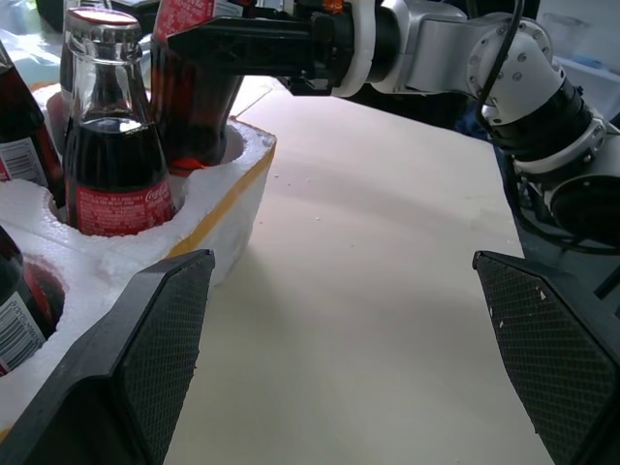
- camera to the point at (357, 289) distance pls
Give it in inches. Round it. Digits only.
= 12
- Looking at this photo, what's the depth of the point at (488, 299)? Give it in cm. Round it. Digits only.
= 9
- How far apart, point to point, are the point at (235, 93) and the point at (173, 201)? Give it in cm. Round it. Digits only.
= 8
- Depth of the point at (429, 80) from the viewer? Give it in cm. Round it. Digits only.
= 25
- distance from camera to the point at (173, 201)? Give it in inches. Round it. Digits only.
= 8
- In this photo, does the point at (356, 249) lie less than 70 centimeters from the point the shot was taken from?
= Yes
